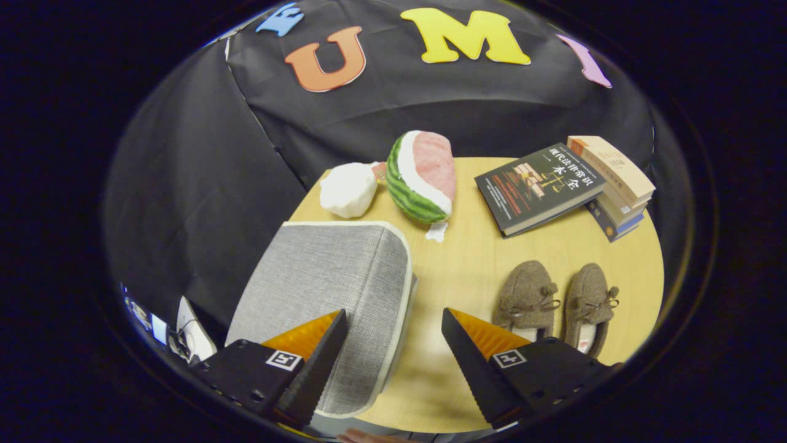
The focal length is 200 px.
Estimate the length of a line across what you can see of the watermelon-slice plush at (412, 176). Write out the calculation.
Real span ~ 13.9 cm
Opposite edges: (386, 176), (455, 176)
Span in the image = 455 - 386 = 69 px
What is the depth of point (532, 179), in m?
0.330
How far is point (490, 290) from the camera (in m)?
0.290
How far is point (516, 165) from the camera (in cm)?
37.4
